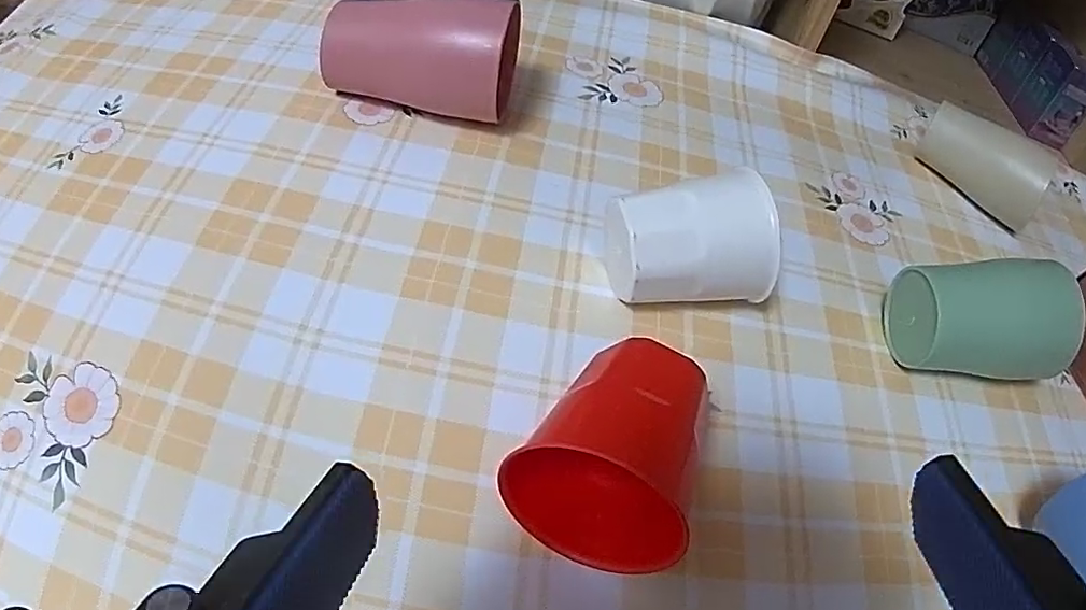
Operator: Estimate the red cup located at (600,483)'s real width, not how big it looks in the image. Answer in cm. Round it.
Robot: 5
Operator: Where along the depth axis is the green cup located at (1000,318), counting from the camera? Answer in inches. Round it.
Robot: 12
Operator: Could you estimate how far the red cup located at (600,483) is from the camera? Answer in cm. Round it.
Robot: 23
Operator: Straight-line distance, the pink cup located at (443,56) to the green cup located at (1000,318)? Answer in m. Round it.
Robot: 0.31
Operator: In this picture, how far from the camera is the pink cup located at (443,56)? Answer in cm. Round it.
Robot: 32
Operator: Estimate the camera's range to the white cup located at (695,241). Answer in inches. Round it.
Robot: 11
